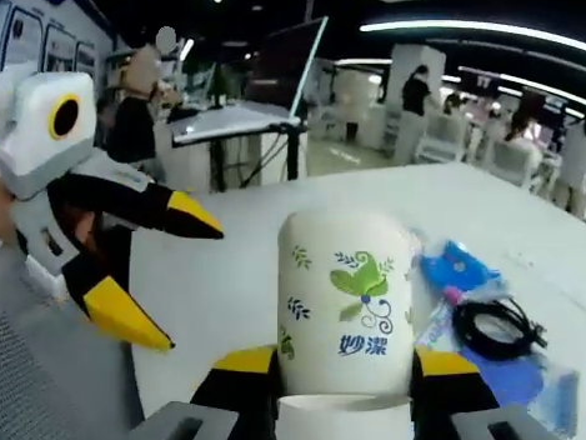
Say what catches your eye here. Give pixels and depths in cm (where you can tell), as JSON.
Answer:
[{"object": "blue packet", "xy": [459, 268], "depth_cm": 30.1}, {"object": "blue booklet", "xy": [520, 376], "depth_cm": 15.5}, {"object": "coiled black cable", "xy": [496, 323]}, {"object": "white table", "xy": [240, 239], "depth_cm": 40.9}, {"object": "white paper cup", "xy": [346, 293], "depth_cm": 8.8}]

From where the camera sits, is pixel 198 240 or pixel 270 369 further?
pixel 198 240

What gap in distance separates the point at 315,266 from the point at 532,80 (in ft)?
18.970

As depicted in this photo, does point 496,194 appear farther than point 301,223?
Yes

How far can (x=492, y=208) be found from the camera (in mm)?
552

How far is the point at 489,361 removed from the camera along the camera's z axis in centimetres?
18.3

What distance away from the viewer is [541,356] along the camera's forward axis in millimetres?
165

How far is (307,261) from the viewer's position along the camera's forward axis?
9.9 cm

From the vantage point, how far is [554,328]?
7.98 inches

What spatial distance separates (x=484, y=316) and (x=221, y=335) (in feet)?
0.988

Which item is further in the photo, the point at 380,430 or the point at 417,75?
the point at 417,75

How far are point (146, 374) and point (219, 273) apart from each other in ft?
0.547

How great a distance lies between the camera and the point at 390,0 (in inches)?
93.21

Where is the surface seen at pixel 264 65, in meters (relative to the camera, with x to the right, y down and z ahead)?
(-0.101, -0.444, 0.674)

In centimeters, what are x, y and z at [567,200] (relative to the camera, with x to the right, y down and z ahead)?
(258.2, -20.6, 148.7)

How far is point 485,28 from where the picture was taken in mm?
2288

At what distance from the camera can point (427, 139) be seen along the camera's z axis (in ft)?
8.161

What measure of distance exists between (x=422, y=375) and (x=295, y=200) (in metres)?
0.476
